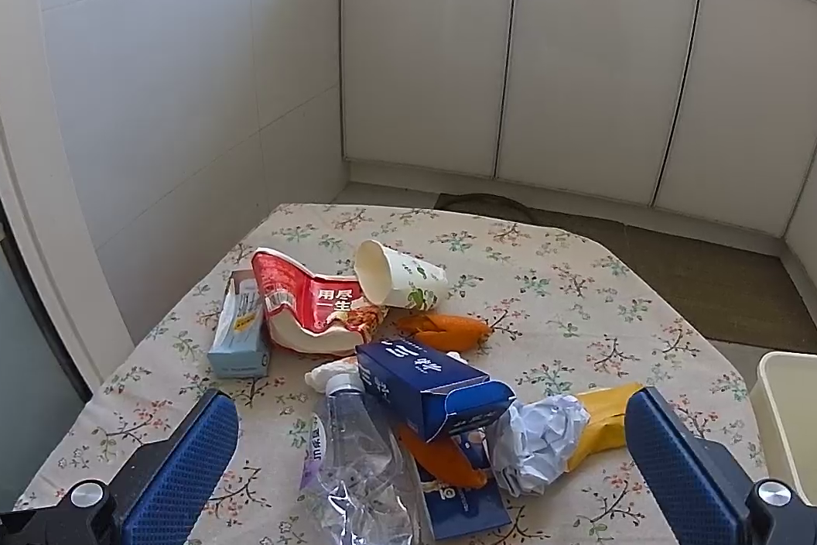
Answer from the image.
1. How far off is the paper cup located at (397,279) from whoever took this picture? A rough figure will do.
about 43cm
